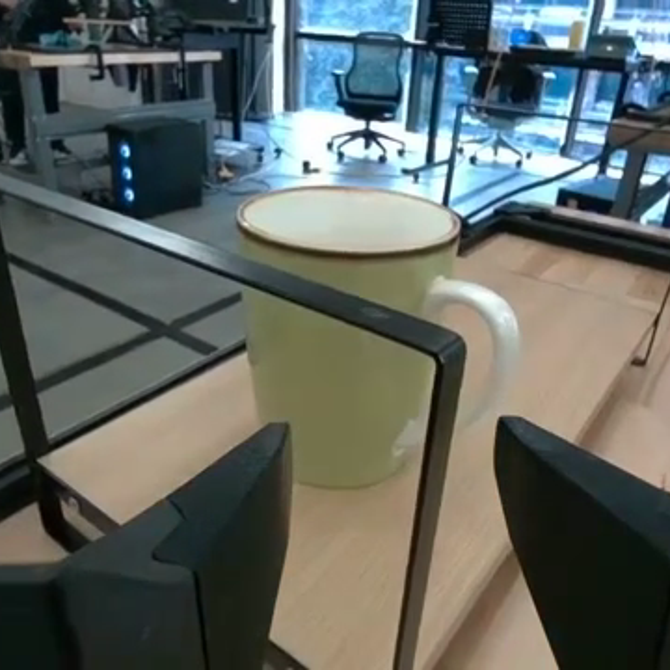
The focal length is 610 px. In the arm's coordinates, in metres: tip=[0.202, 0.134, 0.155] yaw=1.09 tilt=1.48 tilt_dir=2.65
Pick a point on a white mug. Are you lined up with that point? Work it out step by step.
White mug: pixel (348, 345)
Where the gripper would land if lowered straight down: below the image
Gap right in the image ≈ -0.002 m
Gap up in the image ≈ 0.127 m
Image right, in the arm's axes = (cos(yaw), sin(yaw)) = (cos(1.09), sin(1.09)) = (0.462, 0.887)
Image up, in the arm's axes = (-sin(yaw), cos(yaw)) = (-0.887, 0.462)
Move = gap right × image right + gap up × image up = -0.002 × (0.462, 0.887) + 0.127 × (-0.887, 0.462) = (-0.114, 0.057) m
New position = tip + move = (0.202, 0.134) + (-0.114, 0.057) = (0.088, 0.191) m
Distance to move = √((-0.114)² + 0.057²) = 0.127 m
Lined up (within 0.02 m)? 0.127 ≥ 0.02, so no
